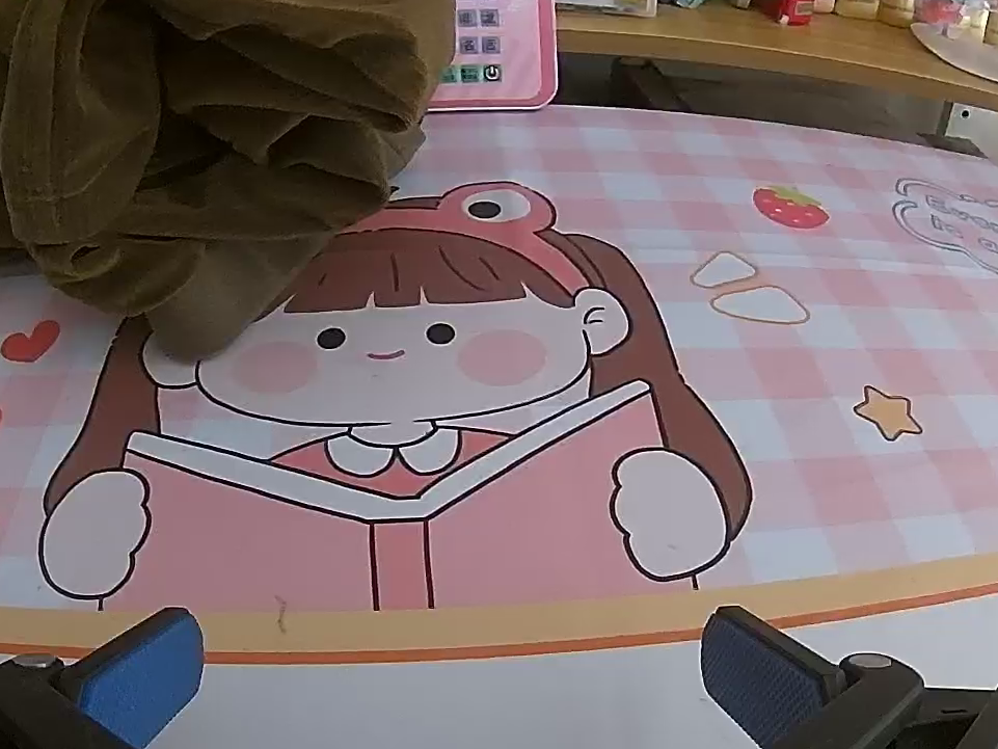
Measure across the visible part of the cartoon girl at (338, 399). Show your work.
Actual span: about 19.5 cm
Edges: (89, 412), (687, 383)
Span in the image = sqrt((687 - 89)^2 + (412 - 383)^2) = 599 px
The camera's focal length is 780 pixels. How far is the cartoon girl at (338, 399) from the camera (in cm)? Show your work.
Distance from the camera = focal length * actual span / span in the image = 780 * 19.5 / 599 = 25.4 cm
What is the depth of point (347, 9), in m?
0.16
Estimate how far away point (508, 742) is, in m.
0.16
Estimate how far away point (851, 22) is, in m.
0.47
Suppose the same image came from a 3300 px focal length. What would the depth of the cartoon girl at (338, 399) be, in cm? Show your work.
Distance from the camera = focal length * actual span / span in the image = 3300 * 19.5 / 599 = 107.4 cm
